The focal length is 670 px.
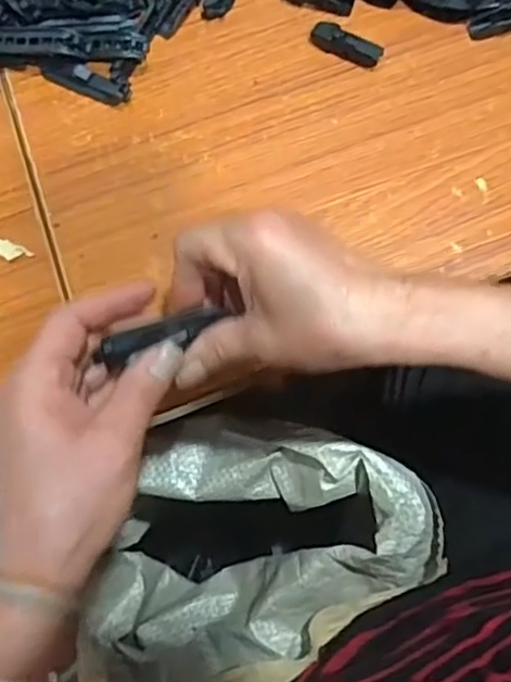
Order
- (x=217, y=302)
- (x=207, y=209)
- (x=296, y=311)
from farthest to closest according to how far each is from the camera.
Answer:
(x=207, y=209)
(x=217, y=302)
(x=296, y=311)

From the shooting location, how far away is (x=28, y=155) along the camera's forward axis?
17.72 inches

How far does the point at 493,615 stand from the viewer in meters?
0.35

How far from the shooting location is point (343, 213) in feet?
1.42

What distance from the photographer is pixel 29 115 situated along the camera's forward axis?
458 millimetres

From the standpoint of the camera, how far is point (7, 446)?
0.31 meters

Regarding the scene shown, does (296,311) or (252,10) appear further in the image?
(252,10)

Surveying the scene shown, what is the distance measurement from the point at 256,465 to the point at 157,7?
13.44 inches

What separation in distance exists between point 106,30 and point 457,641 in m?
0.43

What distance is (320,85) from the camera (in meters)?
0.45

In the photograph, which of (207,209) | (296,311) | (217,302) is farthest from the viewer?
(207,209)

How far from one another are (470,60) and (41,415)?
0.37m

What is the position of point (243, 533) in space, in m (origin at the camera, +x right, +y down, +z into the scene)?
(-0.013, 0.216, 0.793)

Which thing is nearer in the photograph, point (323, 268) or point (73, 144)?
point (323, 268)

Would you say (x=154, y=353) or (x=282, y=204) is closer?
(x=154, y=353)

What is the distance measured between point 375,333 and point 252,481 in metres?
0.23

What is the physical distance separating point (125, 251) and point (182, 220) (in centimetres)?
4.2

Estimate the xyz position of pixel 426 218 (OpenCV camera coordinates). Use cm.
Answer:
(11.2, -8.0, 42.7)

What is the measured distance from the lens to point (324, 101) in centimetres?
45.1

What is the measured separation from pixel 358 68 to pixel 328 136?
2.32 inches

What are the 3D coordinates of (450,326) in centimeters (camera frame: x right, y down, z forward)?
(9.0, -0.7, 30.6)

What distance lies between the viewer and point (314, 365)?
31.5 cm

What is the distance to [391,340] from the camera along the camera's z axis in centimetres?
30.9
